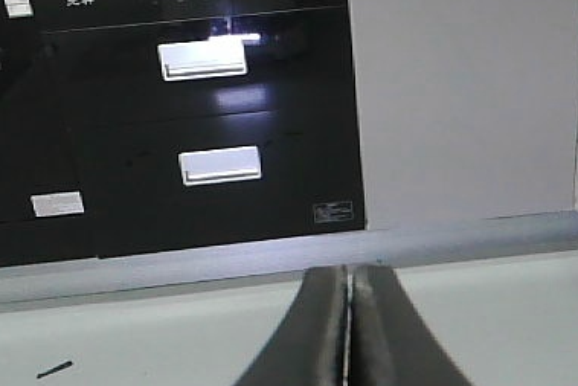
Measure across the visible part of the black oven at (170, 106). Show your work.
Physical span ≈ 57.9 cm
Edge pixels: (66, 117), (354, 88)
Span in pixels = √((354 - 66)² + (117 - 88)²) = 289 px
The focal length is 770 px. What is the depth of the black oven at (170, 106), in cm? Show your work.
Distance from the camera = focal length · physical span / span in pixels = 770 · 57.9 / 289 = 154.3 cm
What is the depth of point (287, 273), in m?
1.751
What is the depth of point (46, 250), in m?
1.671
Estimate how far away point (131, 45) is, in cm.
148.4
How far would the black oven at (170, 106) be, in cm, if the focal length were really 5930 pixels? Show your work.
Distance from the camera = focal length · physical span / span in pixels = 5930 · 57.9 / 289 = 1188.1 cm
